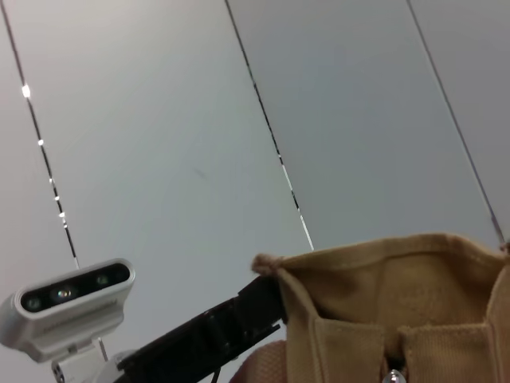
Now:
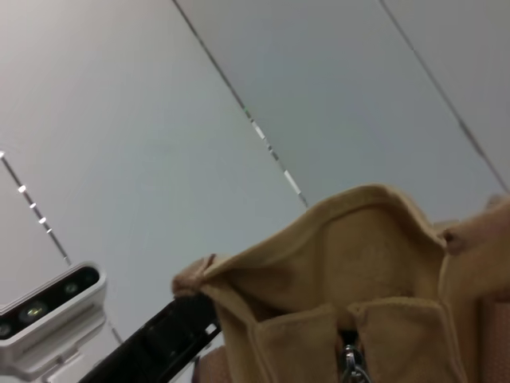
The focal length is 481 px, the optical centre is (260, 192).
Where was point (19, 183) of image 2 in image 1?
[49, 175]
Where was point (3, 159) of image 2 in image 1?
[41, 148]
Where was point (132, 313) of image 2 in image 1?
[125, 327]
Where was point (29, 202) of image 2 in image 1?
[55, 194]
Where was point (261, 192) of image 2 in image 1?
[276, 235]
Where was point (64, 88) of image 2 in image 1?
[114, 96]
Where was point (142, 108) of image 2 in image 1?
[181, 130]
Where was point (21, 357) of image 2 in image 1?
[41, 335]
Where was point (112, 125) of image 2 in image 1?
[150, 140]
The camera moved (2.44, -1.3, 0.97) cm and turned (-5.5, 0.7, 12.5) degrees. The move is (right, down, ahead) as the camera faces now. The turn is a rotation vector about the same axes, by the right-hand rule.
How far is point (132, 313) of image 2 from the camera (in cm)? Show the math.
In image 1: (125, 327)
Lens distortion: small
Without the rotation = (125, 327) rotated by (5.5, -0.7, -12.5) degrees = (149, 305)
Shift in x = 149 - 132 = 17 px
Pixels from centre = 149 - 260 = -111 px
Depth = (focal length * move right - pixels from centre * move ahead) / shift = (481 * 2.44 - (-111) * 0.97) / 17 = (1173.64 - (-107.67)) / 17 = 1281.31 / 17 = 75.4 cm
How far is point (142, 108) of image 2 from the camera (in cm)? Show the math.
In image 1: (181, 130)
Lens distortion: small
Without the rotation = (181, 130) rotated by (5.5, -0.7, -12.5) degrees = (157, 102)
Shift in x = 157 - 142 = 15 px
Pixels from centre = 157 - 260 = -103 px
Depth = (focal length * move right - pixels from centre * move ahead) / shift = (481 * 2.44 - (-103) * 0.97) / 15 = (1173.64 - (-99.91)) / 15 = 1273.55 / 15 = 84.9 cm
